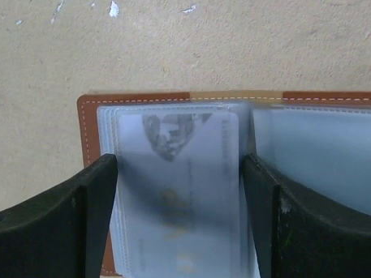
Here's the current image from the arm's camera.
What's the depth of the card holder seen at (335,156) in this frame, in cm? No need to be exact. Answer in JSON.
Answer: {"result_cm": 13}
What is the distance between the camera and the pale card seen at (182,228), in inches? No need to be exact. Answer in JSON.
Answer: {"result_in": 6}
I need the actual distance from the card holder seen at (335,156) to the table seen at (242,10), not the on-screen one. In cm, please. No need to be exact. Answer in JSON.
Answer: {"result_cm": 7}
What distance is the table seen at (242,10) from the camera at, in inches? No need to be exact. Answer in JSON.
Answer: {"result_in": 5}
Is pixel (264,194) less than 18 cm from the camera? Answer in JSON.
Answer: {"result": true}
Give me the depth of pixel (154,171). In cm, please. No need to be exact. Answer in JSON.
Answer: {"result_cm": 15}
